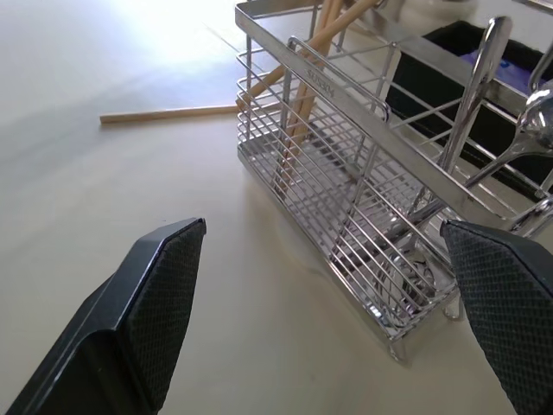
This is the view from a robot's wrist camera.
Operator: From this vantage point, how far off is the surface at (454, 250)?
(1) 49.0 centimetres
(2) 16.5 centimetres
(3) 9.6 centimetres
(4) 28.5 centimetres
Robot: (3)
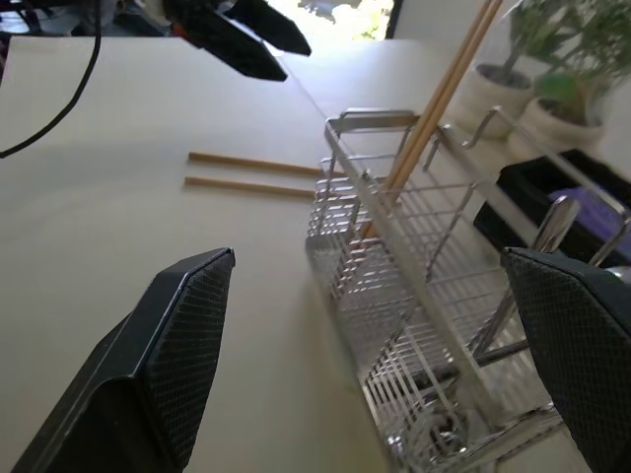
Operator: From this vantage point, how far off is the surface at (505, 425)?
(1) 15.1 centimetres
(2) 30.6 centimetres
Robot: (1)
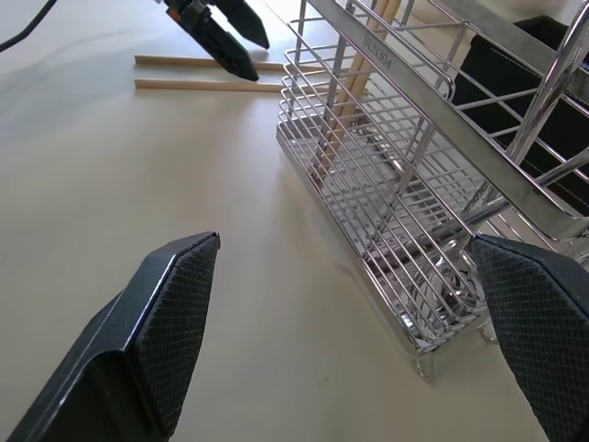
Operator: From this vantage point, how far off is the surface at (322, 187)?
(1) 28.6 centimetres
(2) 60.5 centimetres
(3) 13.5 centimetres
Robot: (1)
